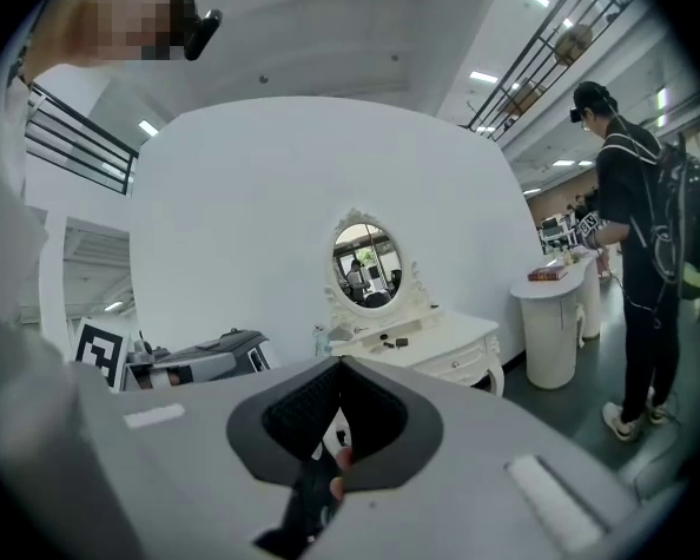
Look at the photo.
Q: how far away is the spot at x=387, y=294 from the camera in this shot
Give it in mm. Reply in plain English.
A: The spot at x=387, y=294 has a depth from the camera of 1192 mm.
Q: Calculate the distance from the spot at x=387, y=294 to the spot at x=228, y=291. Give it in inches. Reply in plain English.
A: The vector from the spot at x=387, y=294 to the spot at x=228, y=291 has a length of 44.2 in.
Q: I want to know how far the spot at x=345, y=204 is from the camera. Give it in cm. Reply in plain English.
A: The spot at x=345, y=204 sits 114.4 cm from the camera.
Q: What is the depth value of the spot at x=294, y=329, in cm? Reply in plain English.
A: In this image, the depth of the spot at x=294, y=329 is roughly 113.5 cm.
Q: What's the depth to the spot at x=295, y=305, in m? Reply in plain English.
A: In this image, the depth of the spot at x=295, y=305 is roughly 1.135 m.
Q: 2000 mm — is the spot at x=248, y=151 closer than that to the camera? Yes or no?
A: yes
